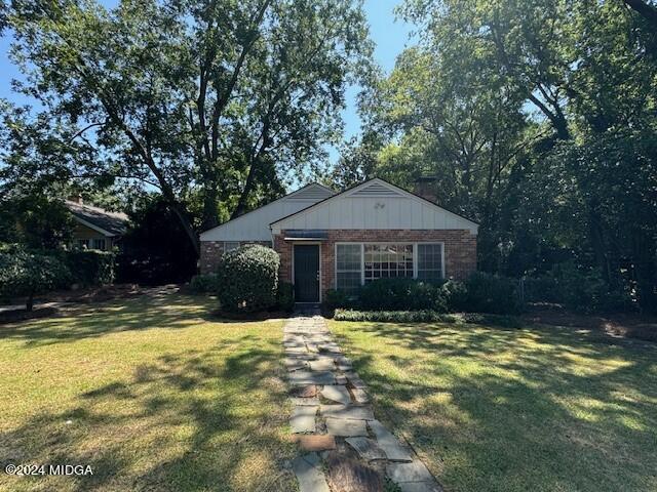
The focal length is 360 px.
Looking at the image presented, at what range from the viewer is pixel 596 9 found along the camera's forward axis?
13797 mm

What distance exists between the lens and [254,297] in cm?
1084

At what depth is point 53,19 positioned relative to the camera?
17594 mm

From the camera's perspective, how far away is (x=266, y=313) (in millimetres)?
11398

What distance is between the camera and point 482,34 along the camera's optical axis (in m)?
15.0

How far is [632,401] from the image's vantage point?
4926 millimetres

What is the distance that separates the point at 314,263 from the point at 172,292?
9.35 m

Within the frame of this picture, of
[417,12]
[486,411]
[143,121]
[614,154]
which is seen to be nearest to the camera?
[486,411]

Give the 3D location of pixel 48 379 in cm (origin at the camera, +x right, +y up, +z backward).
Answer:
(-418, -200, -536)

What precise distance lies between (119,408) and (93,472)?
1.35 meters

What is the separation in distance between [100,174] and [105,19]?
26.1 ft

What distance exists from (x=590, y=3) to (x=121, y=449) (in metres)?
19.5

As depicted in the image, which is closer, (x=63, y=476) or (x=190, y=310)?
(x=63, y=476)

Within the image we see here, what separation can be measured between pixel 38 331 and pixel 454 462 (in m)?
10.3

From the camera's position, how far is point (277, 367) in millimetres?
6109

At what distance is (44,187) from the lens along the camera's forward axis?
18891 millimetres

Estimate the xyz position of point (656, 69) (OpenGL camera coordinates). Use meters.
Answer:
(11.34, 6.12, -12.39)

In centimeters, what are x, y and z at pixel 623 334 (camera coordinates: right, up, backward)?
(763, -230, -927)

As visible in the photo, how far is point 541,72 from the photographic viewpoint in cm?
1473

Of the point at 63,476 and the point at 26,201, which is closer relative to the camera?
the point at 63,476

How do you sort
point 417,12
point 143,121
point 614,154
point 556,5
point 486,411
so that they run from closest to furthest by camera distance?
point 486,411 → point 614,154 → point 556,5 → point 417,12 → point 143,121

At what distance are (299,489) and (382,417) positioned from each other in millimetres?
1596
